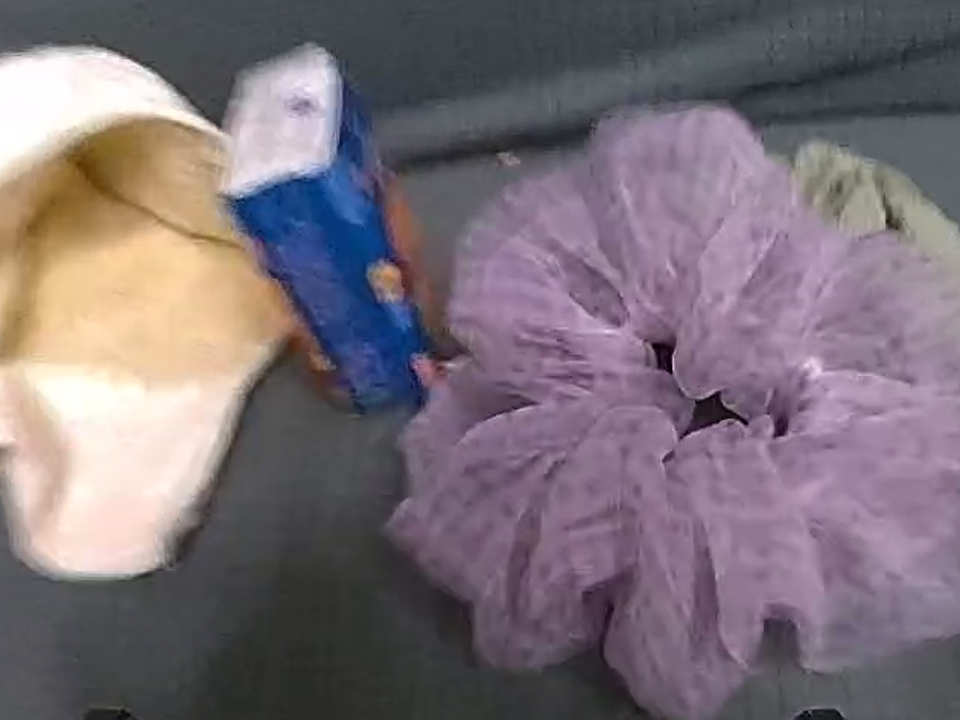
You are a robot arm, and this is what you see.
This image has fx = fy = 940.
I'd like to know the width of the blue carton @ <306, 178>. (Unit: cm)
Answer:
3cm
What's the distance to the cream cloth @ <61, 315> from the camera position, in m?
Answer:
0.23m
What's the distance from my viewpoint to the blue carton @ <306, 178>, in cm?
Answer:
17cm
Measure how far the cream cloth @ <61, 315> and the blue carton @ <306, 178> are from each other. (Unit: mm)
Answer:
97mm
